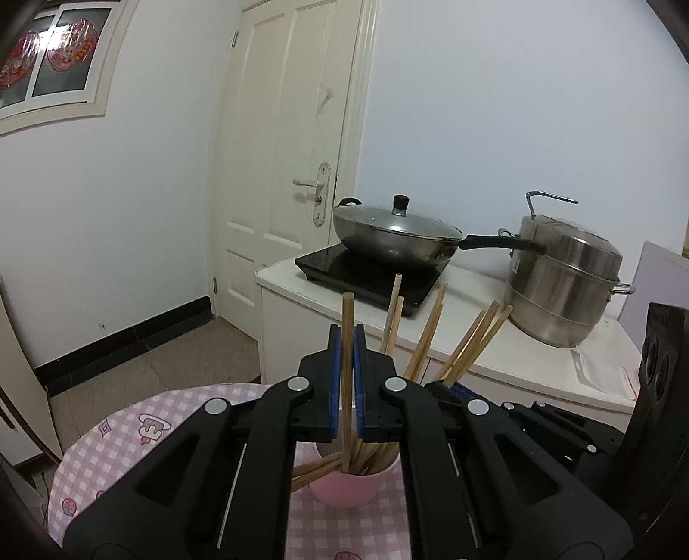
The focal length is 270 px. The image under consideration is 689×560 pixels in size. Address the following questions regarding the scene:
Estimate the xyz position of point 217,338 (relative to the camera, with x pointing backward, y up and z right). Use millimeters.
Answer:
(-1399, -427, -766)

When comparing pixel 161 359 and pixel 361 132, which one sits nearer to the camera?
pixel 361 132

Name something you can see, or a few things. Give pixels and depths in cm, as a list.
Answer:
- pink cup [353, 487]: 16.2 cm

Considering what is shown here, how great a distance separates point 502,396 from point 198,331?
1.59 meters

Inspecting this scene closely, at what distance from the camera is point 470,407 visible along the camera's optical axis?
6.3 centimetres

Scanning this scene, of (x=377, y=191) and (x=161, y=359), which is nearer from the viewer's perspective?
(x=377, y=191)

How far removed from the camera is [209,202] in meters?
1.38

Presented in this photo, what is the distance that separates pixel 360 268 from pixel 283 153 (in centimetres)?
73.0

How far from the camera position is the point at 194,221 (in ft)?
4.50

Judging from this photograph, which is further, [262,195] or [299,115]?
[262,195]

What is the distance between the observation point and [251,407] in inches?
2.76

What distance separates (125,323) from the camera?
1090mm

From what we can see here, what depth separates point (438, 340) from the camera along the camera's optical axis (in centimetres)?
41.0

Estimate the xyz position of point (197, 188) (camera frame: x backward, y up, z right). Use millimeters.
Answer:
(-1316, 445, -864)

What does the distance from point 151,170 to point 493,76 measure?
1.53 meters

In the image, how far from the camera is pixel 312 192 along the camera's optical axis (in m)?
1.01

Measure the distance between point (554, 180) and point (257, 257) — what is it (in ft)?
4.18

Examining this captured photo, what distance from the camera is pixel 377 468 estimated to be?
16.7 centimetres
